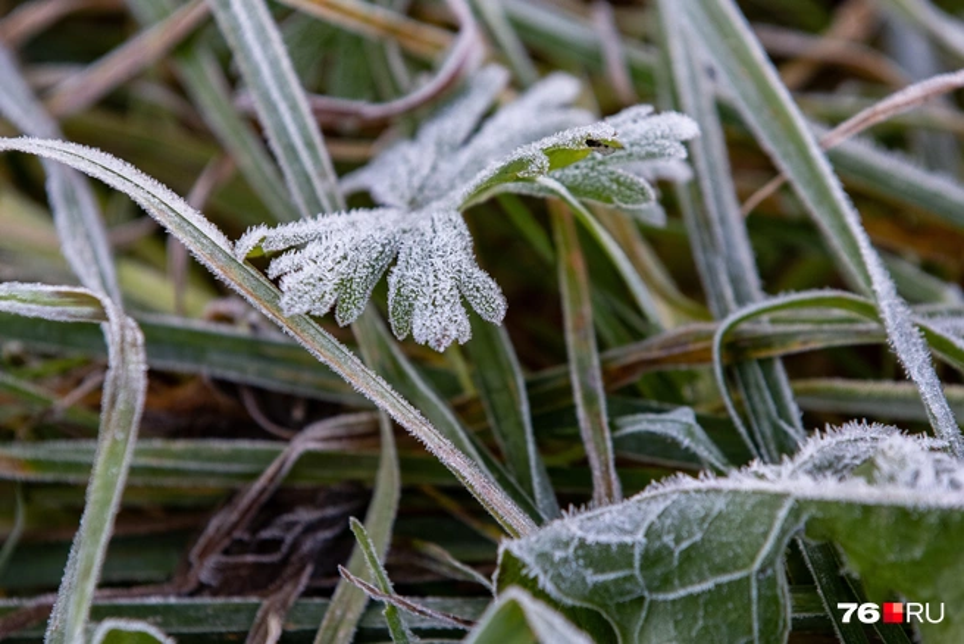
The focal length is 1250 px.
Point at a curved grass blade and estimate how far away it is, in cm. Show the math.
Position in the image: (585, 358)
Edges: (556, 202), (606, 502)
Apparent size = sqrt((606 - 556)^2 + (502 - 202)^2) = 304 px
Actual size: about 3.3 cm
Distance = focal length * actual size / apparent size = 1250 * 3.3 / 304 = 13.6 cm
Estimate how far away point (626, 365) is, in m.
0.138
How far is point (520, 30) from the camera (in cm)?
17.9
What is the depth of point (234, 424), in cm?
15.0
